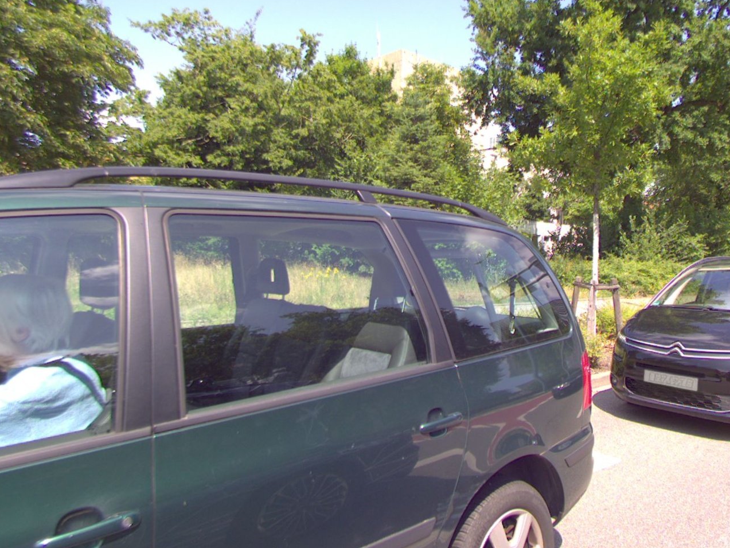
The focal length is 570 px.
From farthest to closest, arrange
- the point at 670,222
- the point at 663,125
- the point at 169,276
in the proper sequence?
1. the point at 670,222
2. the point at 663,125
3. the point at 169,276

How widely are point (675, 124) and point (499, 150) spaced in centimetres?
1752

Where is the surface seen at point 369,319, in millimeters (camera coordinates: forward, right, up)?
(3523, 32, -272)

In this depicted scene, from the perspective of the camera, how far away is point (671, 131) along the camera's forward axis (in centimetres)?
2299

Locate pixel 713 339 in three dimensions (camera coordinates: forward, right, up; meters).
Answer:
(4.81, 3.06, -0.56)

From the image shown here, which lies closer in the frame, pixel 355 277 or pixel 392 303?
pixel 355 277

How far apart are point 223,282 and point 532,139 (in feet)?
24.9

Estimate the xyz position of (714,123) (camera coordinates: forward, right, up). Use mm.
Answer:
(22258, 14282, 5932)

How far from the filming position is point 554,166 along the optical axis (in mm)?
8614

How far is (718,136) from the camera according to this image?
21.7 metres

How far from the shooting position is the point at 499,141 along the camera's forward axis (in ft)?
29.7

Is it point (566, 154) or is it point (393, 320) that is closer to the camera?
point (393, 320)

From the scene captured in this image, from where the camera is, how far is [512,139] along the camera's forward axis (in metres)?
8.43

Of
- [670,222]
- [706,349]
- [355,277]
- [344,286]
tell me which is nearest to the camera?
[355,277]

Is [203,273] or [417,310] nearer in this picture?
[203,273]

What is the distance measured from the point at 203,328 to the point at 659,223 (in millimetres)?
24385

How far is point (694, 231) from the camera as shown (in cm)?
2501

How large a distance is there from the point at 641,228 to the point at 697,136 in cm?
432

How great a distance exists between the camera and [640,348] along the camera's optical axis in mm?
5481

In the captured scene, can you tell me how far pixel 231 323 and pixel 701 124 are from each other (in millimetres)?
24812

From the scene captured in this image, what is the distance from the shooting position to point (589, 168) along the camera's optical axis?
867 cm

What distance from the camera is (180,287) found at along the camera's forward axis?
1.71m

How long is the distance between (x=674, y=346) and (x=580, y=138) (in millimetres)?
4301
